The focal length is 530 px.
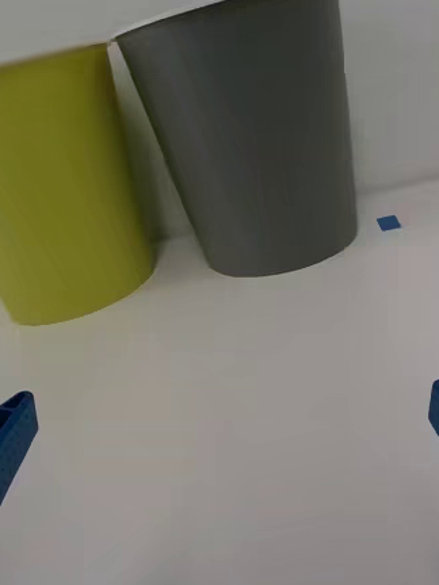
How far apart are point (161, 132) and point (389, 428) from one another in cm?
30.6

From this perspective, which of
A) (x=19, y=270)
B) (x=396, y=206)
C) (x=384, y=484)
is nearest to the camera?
(x=384, y=484)

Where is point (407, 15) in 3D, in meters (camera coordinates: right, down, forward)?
(0.194, -0.287, 0.519)

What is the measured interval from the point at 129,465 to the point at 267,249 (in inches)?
9.13

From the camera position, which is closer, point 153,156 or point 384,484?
point 384,484

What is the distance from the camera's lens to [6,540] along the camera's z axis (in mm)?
274

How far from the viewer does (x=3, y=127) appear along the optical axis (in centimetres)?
42.0

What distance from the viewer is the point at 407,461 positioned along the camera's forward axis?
251mm

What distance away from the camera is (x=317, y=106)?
0.42m

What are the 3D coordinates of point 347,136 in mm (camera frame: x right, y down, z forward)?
(116, -142, 466)

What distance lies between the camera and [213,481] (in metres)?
0.27

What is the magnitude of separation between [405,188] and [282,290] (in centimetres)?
25.1

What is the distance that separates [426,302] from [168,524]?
22.6cm

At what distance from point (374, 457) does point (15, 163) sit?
353 mm

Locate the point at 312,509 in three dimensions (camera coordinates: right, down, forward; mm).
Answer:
(41, 96, 242)

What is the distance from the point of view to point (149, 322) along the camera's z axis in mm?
457

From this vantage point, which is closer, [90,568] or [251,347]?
[90,568]

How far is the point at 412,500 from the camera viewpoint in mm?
232

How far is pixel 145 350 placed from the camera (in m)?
0.41

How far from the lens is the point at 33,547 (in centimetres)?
26.6

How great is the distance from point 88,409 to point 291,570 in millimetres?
186

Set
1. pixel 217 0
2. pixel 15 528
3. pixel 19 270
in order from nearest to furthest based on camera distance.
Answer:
pixel 15 528, pixel 217 0, pixel 19 270
